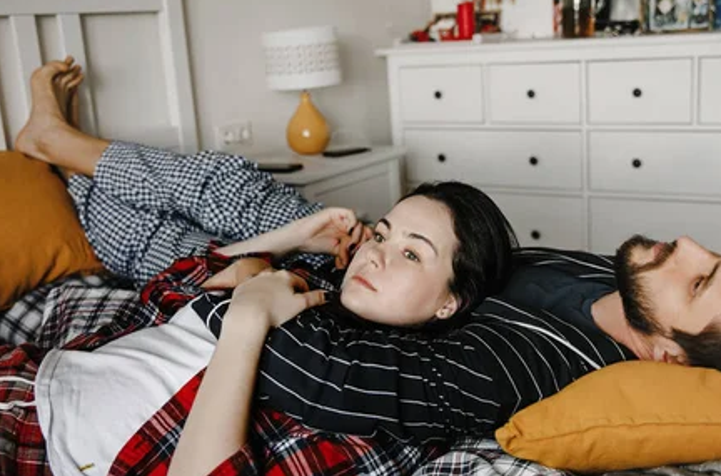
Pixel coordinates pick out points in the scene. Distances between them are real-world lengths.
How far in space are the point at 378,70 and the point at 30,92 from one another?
1661 millimetres

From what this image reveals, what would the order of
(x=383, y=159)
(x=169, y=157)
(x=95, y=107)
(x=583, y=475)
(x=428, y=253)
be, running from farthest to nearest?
(x=383, y=159)
(x=95, y=107)
(x=169, y=157)
(x=428, y=253)
(x=583, y=475)

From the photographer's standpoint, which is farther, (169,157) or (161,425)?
(169,157)

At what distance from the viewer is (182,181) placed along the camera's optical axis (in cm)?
194

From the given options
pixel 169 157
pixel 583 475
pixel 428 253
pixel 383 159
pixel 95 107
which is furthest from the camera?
pixel 383 159

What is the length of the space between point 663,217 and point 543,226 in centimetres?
45

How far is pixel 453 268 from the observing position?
133 cm

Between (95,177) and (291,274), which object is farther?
(95,177)

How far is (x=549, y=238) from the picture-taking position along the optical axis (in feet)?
10.3

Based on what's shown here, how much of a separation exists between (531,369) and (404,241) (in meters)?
0.29

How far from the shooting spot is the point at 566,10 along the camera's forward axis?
3.05 metres

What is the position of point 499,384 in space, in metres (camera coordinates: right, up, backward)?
(0.19, -0.20, -1.12)

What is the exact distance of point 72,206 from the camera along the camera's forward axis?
2.04m

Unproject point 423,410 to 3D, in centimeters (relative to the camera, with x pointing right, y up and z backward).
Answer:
(8, -23, -112)

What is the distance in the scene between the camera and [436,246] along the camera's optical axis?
131cm

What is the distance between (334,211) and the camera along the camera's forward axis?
1.66m

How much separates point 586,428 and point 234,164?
3.85 ft

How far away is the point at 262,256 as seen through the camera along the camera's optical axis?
1655 millimetres

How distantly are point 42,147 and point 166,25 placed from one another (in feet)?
2.17

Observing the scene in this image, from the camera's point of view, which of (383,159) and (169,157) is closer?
(169,157)

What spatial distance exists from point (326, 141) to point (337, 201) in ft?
0.85

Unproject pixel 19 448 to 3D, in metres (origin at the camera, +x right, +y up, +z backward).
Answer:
(-0.50, -0.31, -1.25)

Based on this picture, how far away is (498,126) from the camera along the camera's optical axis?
316cm
